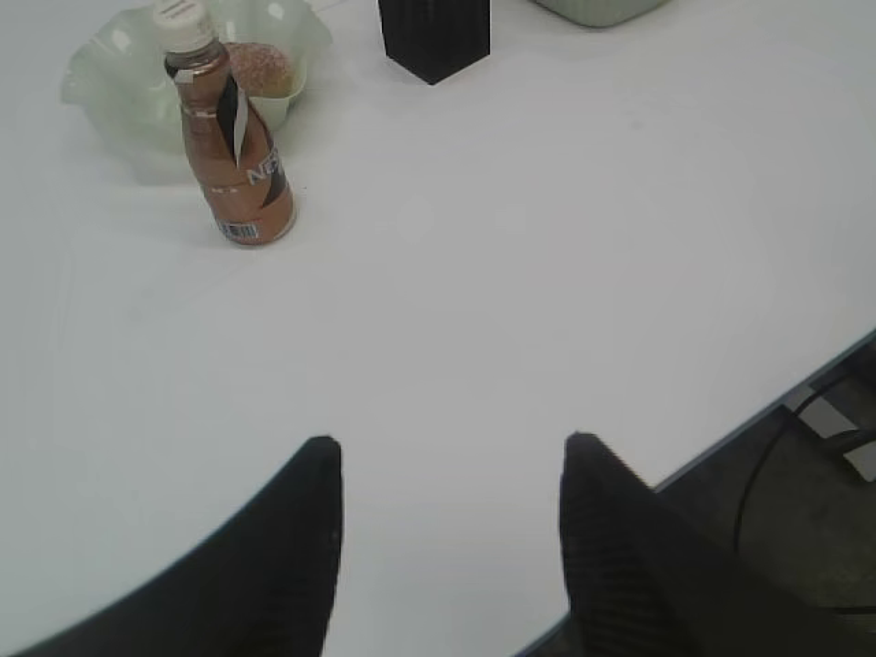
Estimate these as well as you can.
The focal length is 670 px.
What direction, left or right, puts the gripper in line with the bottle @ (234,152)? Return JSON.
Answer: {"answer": "left"}
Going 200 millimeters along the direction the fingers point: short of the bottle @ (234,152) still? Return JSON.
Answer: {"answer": true}
